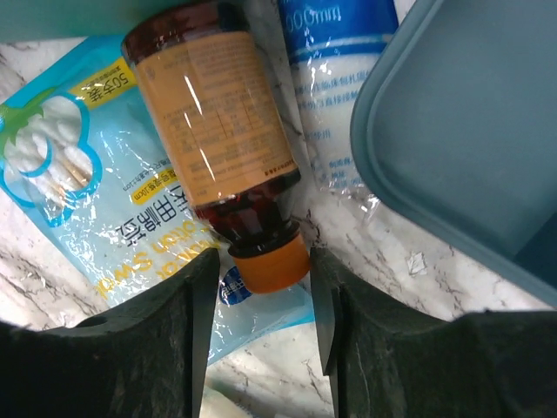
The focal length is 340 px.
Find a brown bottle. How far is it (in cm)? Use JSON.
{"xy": [192, 56], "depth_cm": 10.1}
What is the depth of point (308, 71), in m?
0.10
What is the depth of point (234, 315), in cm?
14.8
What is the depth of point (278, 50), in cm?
13.4
